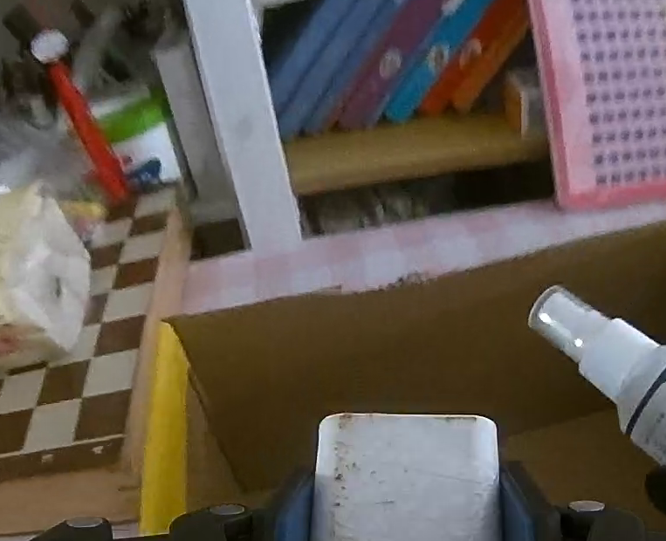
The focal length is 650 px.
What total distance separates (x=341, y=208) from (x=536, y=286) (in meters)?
0.29

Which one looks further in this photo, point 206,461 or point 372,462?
point 206,461

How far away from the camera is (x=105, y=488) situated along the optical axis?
29.6 centimetres

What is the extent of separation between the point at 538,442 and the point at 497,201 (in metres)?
0.28

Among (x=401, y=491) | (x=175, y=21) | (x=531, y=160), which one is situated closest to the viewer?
(x=401, y=491)

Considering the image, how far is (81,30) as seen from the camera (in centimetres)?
54.9

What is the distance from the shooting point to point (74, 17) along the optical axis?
567mm

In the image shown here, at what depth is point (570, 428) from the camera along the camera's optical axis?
30.9 cm

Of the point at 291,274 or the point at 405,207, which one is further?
the point at 405,207

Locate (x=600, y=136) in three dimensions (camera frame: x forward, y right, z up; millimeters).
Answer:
(456, 198, 104)

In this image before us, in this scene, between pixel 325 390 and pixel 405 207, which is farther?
pixel 405 207

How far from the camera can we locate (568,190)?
1.521 feet

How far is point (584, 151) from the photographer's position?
458 millimetres

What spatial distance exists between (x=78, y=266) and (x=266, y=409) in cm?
18.1

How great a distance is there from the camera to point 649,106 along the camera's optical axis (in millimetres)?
451

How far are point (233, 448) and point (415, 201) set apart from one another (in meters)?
0.32

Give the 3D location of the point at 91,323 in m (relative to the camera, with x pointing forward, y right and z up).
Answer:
(0.377, -0.148, -0.030)

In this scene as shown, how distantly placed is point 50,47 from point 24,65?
237 millimetres

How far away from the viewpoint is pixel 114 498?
0.30 metres

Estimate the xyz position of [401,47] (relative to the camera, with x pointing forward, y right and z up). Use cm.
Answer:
(50.7, 5.2, 18.2)

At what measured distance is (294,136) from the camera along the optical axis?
545 mm

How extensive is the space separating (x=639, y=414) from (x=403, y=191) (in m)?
0.40

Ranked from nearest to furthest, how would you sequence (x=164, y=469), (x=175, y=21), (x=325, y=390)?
1. (x=164, y=469)
2. (x=325, y=390)
3. (x=175, y=21)
